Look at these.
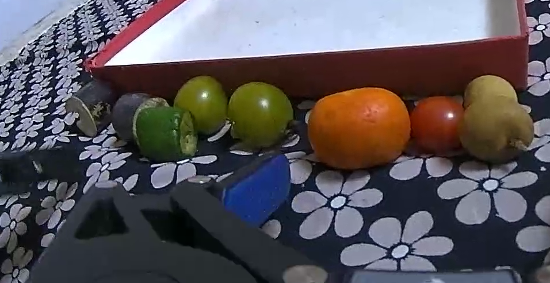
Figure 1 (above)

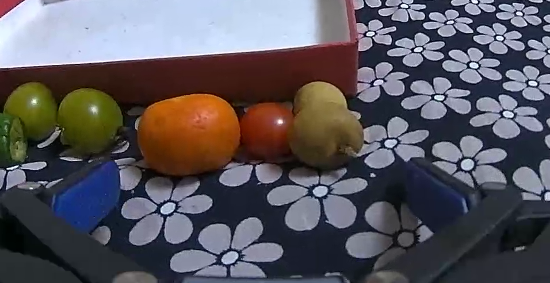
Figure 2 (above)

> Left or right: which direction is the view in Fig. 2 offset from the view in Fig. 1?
right
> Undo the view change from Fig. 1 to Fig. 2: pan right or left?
left
